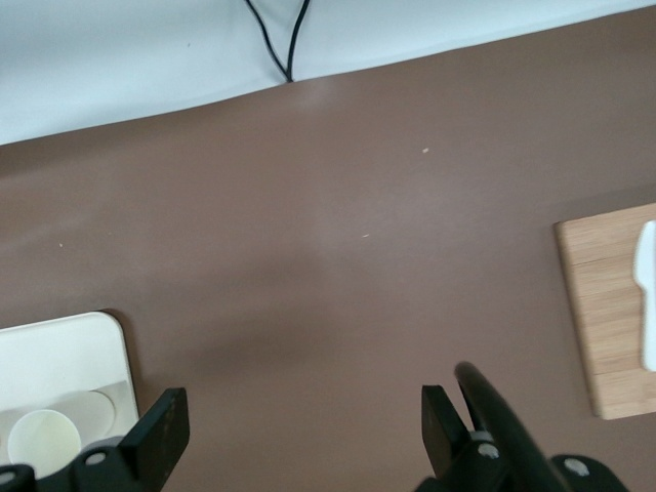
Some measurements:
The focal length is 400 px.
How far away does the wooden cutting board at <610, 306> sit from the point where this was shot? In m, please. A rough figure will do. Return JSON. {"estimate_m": 0.46}
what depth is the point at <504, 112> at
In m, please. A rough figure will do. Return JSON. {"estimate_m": 0.48}
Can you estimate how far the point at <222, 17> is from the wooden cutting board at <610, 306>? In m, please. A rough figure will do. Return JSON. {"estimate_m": 0.58}
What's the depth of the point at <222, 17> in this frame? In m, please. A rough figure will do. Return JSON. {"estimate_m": 0.49}
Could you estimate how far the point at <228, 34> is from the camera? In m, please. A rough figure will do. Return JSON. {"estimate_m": 0.49}
